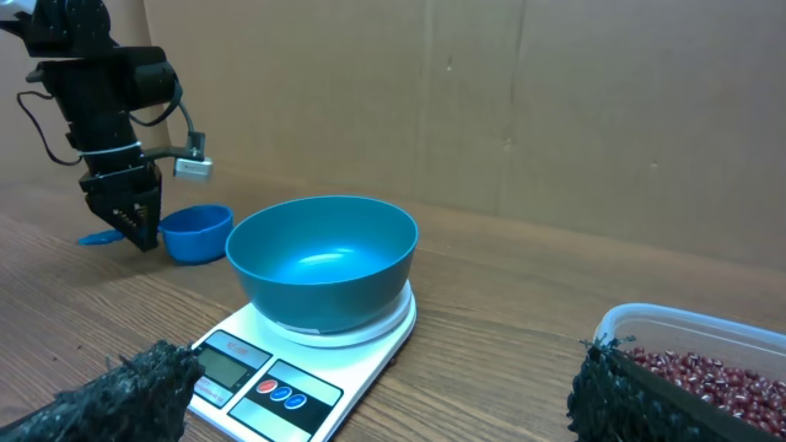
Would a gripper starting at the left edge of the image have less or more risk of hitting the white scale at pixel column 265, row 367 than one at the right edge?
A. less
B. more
B
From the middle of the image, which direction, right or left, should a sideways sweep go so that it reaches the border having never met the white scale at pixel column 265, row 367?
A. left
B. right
B
